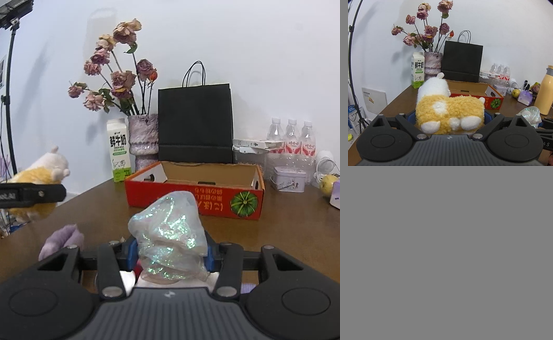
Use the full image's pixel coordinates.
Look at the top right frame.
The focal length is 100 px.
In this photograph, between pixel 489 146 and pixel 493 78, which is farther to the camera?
pixel 493 78

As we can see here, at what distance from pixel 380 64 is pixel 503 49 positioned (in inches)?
43.27

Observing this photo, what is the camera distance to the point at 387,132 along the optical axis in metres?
0.054

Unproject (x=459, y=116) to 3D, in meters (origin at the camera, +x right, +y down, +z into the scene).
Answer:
(0.011, 0.035, 0.100)

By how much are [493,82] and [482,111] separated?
2.174 feet

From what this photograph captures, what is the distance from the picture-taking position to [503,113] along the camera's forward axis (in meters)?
0.398

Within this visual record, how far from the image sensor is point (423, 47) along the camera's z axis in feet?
1.846

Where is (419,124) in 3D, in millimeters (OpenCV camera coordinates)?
(-35, 45, 99)

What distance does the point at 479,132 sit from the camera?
63mm

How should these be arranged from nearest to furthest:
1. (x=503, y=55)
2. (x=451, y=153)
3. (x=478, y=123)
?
(x=451, y=153), (x=478, y=123), (x=503, y=55)

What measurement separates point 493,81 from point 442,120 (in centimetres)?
69.3

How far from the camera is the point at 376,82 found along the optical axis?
766mm

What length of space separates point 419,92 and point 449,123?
72 mm

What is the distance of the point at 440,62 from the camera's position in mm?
615

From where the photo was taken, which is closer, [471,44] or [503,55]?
[471,44]

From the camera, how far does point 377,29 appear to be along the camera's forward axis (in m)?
0.606

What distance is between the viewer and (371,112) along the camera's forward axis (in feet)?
2.899
